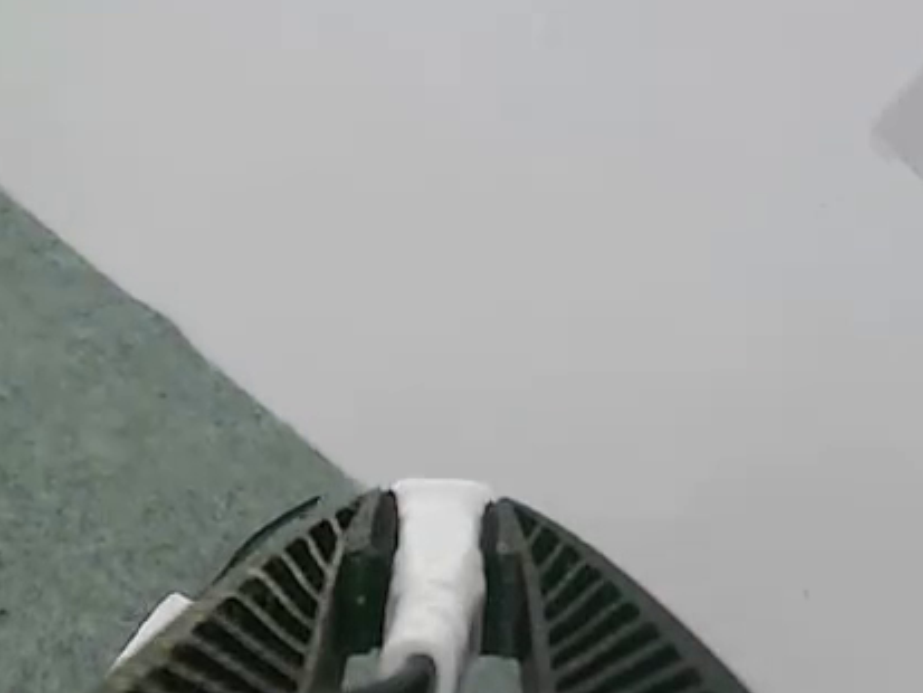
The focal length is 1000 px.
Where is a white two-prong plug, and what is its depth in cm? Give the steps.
Position in the image: (436, 582)
Opposite edges: (388, 599), (482, 607)
Apparent size = sqrt((482 - 388)**2 + (607 - 599)**2) = 94 px
Actual size ~ 1.1 cm
Distance from the camera = focal length * actual size / apparent size = 1000 * 1.1 / 94 = 11.7 cm
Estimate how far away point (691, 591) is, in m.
0.554
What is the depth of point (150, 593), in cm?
46.9
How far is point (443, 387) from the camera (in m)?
0.578
